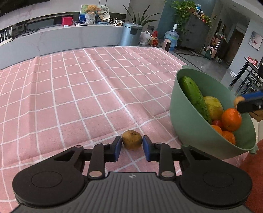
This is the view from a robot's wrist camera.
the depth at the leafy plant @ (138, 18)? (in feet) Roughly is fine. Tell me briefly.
5 feet or so.
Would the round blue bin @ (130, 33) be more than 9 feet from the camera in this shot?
No.
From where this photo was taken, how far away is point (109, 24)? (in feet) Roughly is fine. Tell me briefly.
Around 5 feet.
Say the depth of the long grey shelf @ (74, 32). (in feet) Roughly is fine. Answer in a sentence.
That's 4 feet.
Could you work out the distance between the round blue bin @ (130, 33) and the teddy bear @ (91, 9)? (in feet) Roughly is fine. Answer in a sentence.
It's about 2 feet.
